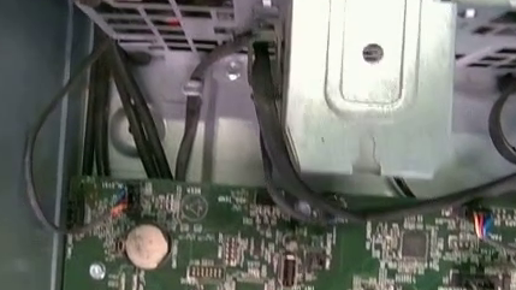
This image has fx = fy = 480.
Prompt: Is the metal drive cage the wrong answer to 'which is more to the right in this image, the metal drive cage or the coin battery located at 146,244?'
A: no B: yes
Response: A

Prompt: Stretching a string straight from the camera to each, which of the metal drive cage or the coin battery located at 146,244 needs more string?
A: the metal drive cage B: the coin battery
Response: B

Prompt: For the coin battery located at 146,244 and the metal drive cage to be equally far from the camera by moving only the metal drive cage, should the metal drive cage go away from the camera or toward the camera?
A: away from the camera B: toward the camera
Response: A

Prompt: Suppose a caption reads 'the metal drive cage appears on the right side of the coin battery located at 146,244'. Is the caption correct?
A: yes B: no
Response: A

